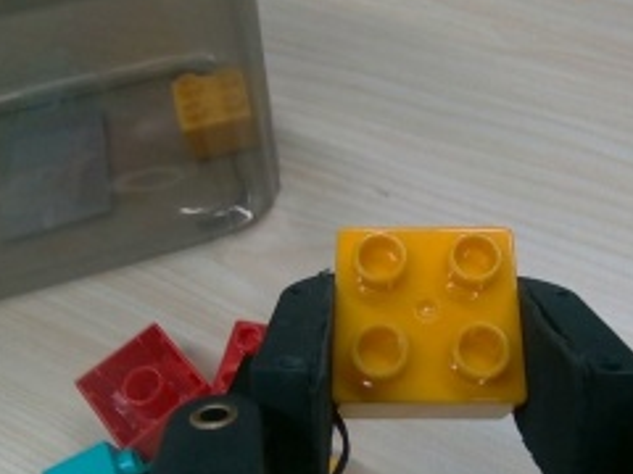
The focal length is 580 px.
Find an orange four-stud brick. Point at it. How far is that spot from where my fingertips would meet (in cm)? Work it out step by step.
Where the fingertips would meet: pixel (418, 317), depth ≈ 11.2 cm
Orange four-stud brick: pixel (425, 319), depth ≈ 9.6 cm
Ahead = object depth - fingertip depth = 9.6 - 11.2 = -1.6 cm
Right of the fingertips ≈ 0.0 cm
Down from the fingertips ≈ 0.0 cm
Straight-line distance = √(ahead² + right² + down²) = √((-1.6)² + 0.0² + 0.0²) = 1.6 cm
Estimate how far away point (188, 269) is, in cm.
23.4
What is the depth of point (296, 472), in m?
0.07
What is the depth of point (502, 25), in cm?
31.1
